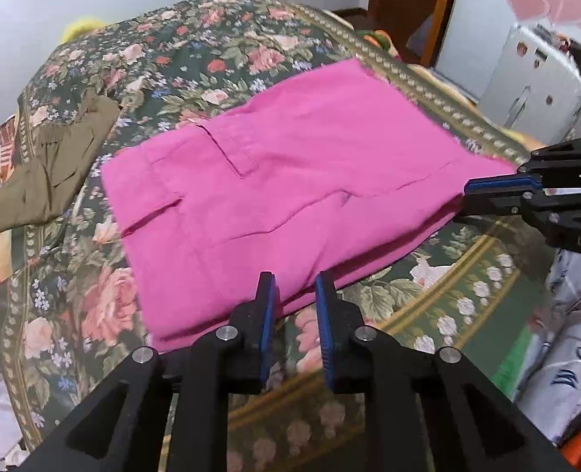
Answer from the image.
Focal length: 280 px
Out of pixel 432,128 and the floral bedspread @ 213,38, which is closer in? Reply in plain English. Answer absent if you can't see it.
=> Between pixel 432,128 and the floral bedspread @ 213,38, the one closer to the camera is pixel 432,128.
